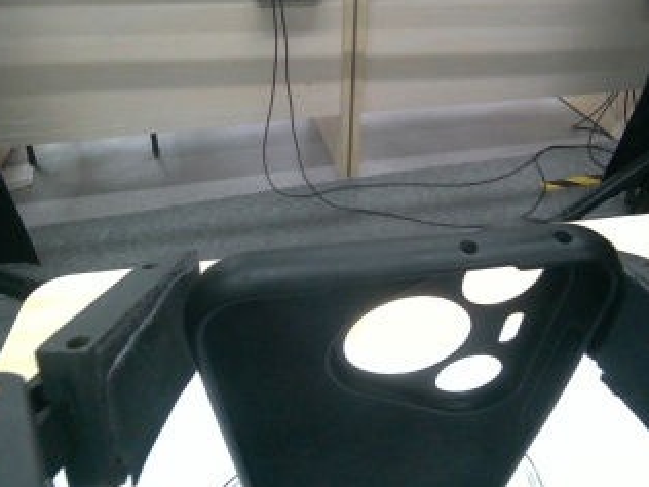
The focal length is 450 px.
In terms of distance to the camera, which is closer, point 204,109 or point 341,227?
point 204,109

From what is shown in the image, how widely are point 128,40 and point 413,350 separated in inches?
46.45

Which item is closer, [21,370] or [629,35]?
[21,370]

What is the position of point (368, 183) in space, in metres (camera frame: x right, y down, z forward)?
(0.158, -0.210, 1.571)

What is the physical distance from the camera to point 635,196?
137.0 centimetres

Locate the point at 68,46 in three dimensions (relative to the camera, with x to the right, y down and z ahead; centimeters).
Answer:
(-62.8, -48.6, 112.3)

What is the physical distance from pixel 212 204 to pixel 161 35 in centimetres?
53.5

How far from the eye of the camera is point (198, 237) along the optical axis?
1.389 m

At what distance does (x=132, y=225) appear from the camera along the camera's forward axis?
143.3cm

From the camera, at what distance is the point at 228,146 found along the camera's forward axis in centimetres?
174.6

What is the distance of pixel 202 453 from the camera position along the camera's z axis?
0.719ft

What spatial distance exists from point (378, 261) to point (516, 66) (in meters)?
1.575

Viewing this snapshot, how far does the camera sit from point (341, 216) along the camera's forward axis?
1449mm

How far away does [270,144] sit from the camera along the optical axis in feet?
5.692

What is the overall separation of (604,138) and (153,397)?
2.142 m

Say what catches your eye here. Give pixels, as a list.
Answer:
- black phone case (323,405)

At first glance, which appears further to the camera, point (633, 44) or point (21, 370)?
point (633, 44)

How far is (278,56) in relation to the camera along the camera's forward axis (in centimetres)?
122.9
